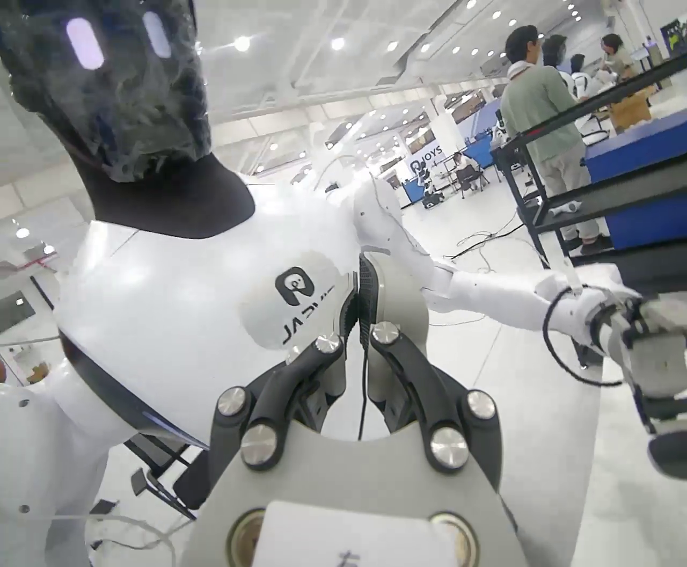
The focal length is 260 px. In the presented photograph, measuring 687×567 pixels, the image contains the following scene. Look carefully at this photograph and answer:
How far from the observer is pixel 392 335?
0.085 meters

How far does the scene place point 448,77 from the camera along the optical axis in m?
5.771

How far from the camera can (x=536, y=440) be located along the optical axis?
3.288ft

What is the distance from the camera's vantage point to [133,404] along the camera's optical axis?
0.602 feet

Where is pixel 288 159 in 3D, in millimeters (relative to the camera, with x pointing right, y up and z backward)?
(-1408, 2497, -5691)

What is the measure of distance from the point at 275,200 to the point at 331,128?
6.354 meters

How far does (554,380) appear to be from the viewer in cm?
120.0

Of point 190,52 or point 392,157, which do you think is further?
point 392,157

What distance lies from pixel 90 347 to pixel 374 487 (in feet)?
0.770

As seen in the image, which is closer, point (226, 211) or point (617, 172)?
point (226, 211)

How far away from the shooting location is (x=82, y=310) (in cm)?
18.3

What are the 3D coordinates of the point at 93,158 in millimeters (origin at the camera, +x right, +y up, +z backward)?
(-217, 93, -193)

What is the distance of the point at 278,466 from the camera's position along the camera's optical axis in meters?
0.055

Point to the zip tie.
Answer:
(364, 375)

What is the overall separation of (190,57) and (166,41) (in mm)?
23

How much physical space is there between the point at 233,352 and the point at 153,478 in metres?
1.844

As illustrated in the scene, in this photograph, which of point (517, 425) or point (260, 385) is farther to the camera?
point (517, 425)

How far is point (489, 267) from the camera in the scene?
289.5 centimetres
